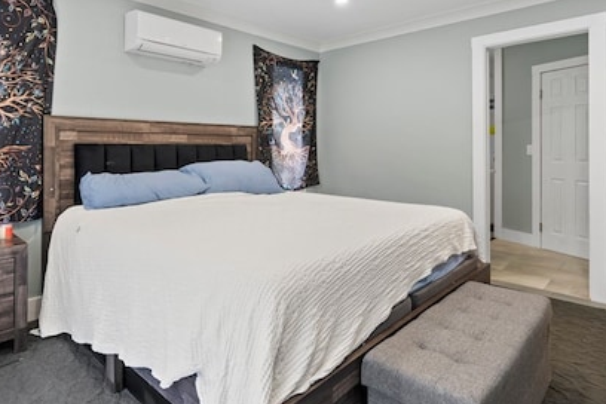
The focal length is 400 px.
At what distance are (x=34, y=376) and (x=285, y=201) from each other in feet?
5.95

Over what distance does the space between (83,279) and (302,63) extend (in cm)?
355

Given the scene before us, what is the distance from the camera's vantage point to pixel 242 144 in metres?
3.96

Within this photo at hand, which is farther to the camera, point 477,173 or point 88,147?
point 477,173

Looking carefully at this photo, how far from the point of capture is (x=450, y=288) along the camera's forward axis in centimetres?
237

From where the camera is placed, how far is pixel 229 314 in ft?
4.27

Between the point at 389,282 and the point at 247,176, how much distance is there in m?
1.82

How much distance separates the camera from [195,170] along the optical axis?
314 centimetres

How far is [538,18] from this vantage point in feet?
11.4

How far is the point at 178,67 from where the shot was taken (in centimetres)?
336

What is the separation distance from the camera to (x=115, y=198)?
2488mm

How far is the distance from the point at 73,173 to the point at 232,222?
4.64 ft

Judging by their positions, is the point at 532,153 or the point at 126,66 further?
the point at 532,153

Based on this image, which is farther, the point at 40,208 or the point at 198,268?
the point at 40,208

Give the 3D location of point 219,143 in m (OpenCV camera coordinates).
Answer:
(-0.82, -0.57, 3.72)

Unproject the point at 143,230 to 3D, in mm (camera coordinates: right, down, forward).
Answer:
(-787, 137, 1885)

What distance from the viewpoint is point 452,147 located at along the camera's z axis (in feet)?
13.3

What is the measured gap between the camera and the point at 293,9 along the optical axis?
11.8 feet

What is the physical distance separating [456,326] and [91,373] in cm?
181

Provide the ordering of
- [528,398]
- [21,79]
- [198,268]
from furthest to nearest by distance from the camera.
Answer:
[21,79] → [528,398] → [198,268]

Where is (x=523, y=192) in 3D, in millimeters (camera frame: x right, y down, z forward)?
(2696, -159, 5297)

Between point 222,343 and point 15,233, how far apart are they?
202 cm

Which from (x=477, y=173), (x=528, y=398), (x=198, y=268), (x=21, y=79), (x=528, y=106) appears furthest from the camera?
(x=528, y=106)
